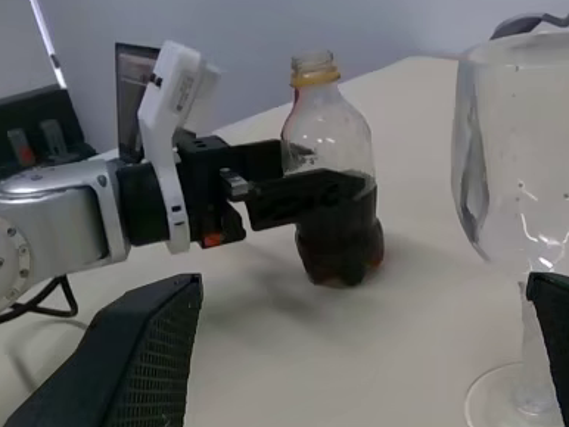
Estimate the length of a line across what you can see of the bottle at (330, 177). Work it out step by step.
Physical size ≈ 14.8 cm
Endpoints: (315, 53), (343, 286)
Apparent size = sqrt((343 - 315)^2 + (286 - 53)^2) = 235 px
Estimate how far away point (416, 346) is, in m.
0.329
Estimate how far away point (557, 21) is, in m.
0.591
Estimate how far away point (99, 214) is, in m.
0.317
